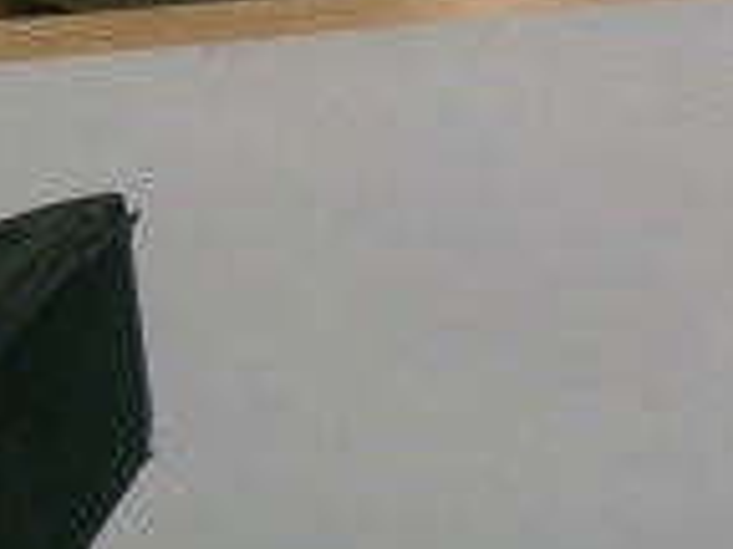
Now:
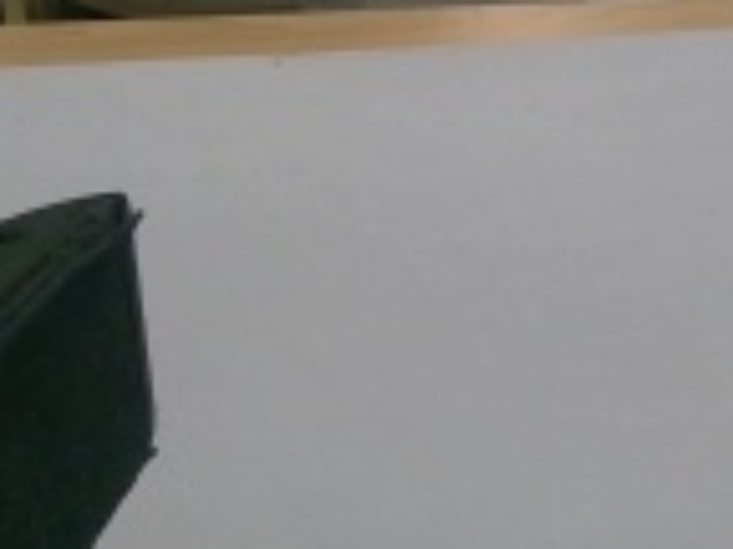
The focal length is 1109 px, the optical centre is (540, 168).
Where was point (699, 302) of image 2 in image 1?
[650, 277]
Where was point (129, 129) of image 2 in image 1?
[63, 126]
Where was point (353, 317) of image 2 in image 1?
[293, 310]
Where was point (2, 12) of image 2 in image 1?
out of view
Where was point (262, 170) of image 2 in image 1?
[200, 162]
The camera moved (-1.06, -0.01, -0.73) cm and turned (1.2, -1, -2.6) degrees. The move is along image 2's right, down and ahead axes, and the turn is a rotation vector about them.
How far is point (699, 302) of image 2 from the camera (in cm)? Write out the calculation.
Match in image 1: (650, 277)
Lens distortion: small
With the camera's turn undone = (650, 277) rotated by (-1.2, 1, 2.6) degrees = (664, 306)
Parallax in x = 664 - 699 = -35 px
Pixels from centre = 664 - 540 = 124 px
Depth = (focal length * move right - pixels from centre * move ahead) / parallax = (1109 * (-1.06) - 124 * (-0.73)) / (-35) = (-1175.54 - (-90.52)) / (-35) = -1085.02 / (-35) = 31.0 cm
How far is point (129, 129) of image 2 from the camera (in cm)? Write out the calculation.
Match in image 1: (63, 126)
Lens distortion: small
With the camera's turn undone = (63, 126) rotated by (-1.2, 1, 2.6) degrees = (88, 128)
Parallax in x = 88 - 129 = -41 px
Pixels from centre = 88 - 540 = -452 px
Depth = (focal length * move right - pixels from centre * move ahead) / parallax = (1109 * (-1.06) - (-452) * (-0.73)) / (-41) = (-1175.54 - 329.96) / (-41) = -1505.5 / (-41) = 36.7 cm
